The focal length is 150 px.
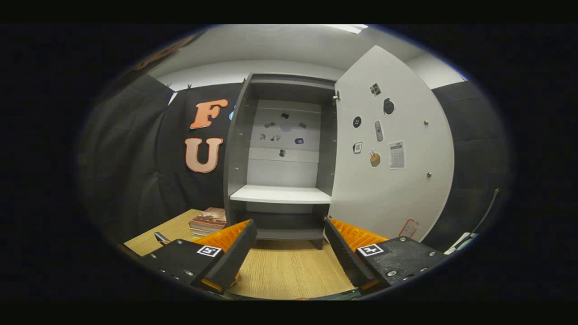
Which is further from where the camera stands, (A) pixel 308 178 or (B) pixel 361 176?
(A) pixel 308 178

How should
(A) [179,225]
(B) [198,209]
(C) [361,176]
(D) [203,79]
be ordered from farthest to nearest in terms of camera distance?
(D) [203,79], (B) [198,209], (A) [179,225], (C) [361,176]

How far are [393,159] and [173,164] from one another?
1.151 meters

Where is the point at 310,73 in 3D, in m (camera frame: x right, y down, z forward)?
(0.263, -1.309, 1.436)

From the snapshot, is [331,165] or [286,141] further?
[286,141]

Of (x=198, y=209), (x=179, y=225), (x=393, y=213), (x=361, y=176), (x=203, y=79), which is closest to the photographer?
(x=393, y=213)

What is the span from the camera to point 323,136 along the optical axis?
28.46 inches

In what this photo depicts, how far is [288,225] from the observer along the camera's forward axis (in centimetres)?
66.4

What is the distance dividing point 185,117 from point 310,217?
3.891 ft

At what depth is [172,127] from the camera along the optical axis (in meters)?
0.790

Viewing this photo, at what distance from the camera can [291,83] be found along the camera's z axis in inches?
21.22

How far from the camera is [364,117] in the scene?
0.313 m

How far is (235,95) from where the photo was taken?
0.917 metres

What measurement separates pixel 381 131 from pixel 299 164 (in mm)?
556

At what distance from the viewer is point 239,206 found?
598 millimetres

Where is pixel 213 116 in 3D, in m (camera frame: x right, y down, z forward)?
(-0.541, -0.403, 0.864)

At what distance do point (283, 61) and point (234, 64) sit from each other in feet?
2.052

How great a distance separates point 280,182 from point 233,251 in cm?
69.7

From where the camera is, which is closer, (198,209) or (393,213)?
(393,213)

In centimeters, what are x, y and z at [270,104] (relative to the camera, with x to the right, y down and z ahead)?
(-11.3, -41.2, 77.1)

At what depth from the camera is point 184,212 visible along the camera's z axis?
74.0 centimetres

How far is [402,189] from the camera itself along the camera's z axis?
18.5cm

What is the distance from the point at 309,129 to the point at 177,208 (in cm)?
104.0
